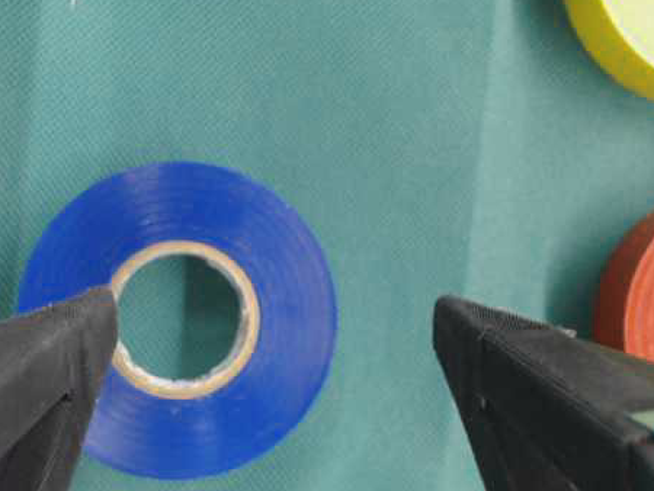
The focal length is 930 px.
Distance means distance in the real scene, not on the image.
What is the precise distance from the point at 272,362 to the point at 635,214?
0.358 feet

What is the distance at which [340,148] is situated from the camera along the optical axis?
240mm

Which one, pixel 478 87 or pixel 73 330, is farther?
pixel 478 87

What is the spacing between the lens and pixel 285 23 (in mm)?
239

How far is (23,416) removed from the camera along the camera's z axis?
11.6 centimetres

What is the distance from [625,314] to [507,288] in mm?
30

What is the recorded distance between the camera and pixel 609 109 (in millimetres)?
256

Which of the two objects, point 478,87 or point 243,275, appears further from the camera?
point 478,87

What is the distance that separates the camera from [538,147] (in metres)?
0.25

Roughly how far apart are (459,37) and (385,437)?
0.350 feet

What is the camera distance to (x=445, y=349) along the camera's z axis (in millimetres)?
166

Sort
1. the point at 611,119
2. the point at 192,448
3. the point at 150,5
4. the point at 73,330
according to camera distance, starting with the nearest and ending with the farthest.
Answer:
the point at 73,330 < the point at 192,448 < the point at 150,5 < the point at 611,119

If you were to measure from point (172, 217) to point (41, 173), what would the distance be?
37 millimetres

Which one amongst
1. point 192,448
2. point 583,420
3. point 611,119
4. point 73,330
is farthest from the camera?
point 611,119

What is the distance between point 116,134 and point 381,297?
7.9 cm

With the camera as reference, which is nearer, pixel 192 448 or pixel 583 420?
pixel 583 420

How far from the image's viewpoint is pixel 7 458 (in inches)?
5.19

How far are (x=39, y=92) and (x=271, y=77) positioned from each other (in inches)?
2.28

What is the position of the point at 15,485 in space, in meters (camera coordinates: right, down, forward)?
(-0.045, 0.035, 0.129)

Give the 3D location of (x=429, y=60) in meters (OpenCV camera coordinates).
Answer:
(0.027, -0.048, 0.246)

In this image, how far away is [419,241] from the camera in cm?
24.3

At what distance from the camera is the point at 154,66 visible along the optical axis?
0.759 ft

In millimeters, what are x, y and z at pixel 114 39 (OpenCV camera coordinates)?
(-53, -51, 229)
